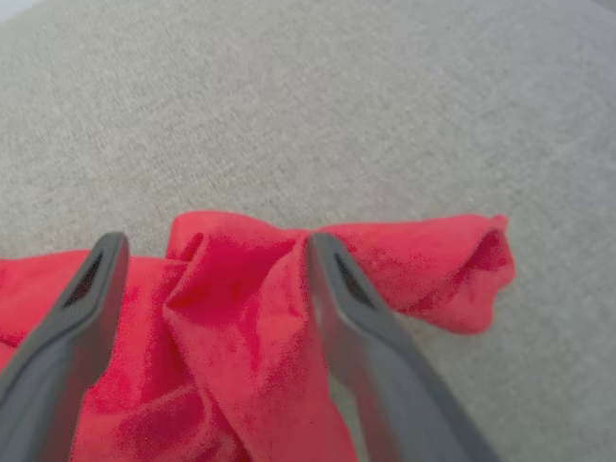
Operator: Point (269,3): less than 14 cm from camera?
Robot: no
Operator: From the camera's point of view, is point (208,402) or point (374,151) farther away?
Robot: point (374,151)
Operator: Does point (300,5) lie farther from the camera than point (1,15)?
Robot: no
Operator: For this image, determine the depth of point (612,136). (Unit: cm)
Robot: 18.4 cm
Operator: From where this photo was taken, how far away is point (387,49) in cm?
Robot: 22.7 cm
